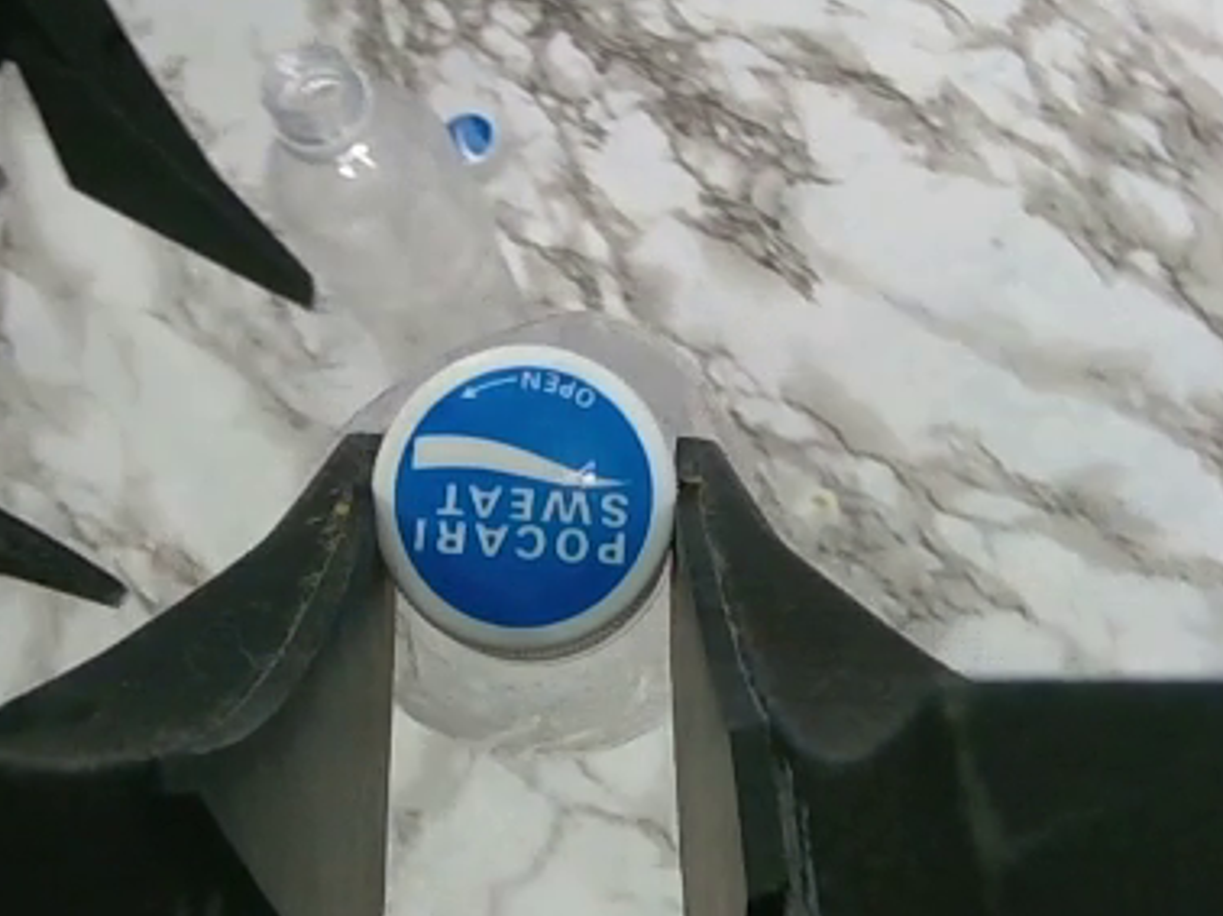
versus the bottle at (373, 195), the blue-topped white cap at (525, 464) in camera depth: closer
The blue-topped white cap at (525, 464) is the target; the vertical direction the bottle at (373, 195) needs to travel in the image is down.
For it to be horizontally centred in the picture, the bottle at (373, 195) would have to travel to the right.
